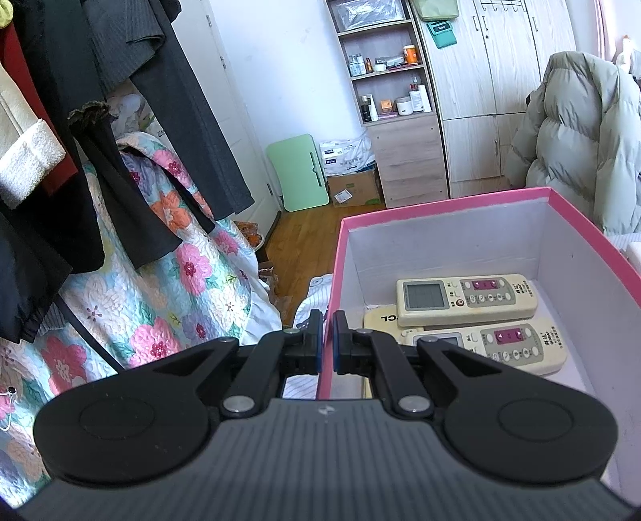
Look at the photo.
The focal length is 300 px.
Along the camera's viewing axis, the point at 225,302 is 38.0 inches out.
Along the camera's viewing axis, the point at 109,237 is 21.8 inches out.
Along the camera's viewing axis, the point at 233,91 is 76.0 inches out.
Along the camera's viewing axis, the point at 513,215 is 9.0 inches out.
